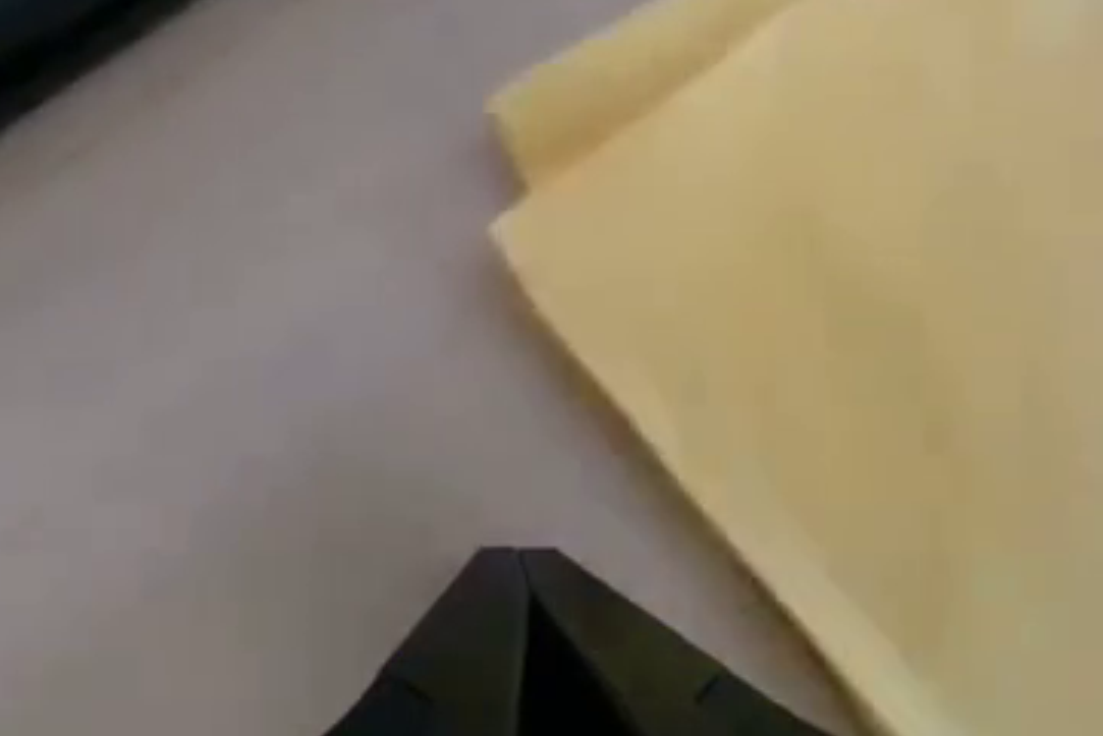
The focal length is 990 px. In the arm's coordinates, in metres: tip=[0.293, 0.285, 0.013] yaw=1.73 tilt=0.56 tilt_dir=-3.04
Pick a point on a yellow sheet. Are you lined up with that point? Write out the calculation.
Yellow sheet: at (967, 282)
Where the gripper would land: (524, 603)
Error right in the picture: about 0.058 m
Error up in the picture: about 0.041 m
Picture right, in the arm's axes = (cos(yaw), sin(yaw)) = (cos(1.73), sin(1.73)) = (-0.159, 0.987)
Picture up, in the arm's axes = (-sin(yaw), cos(yaw)) = (-0.987, -0.159)
Move = error right * picture right + error up * picture up = 0.058 * (-0.159, 0.987) + 0.041 * (-0.987, -0.159) = (-0.050, 0.051) m
Goal = tip + move = (0.293, 0.285) + (-0.050, 0.051) = (0.243, 0.336) m
Length of the move = sqrt((-0.050)^2 + 0.051^2) = 0.071 m
Lined up (within 0.02 m)? 0.071 >= 0.02, so no
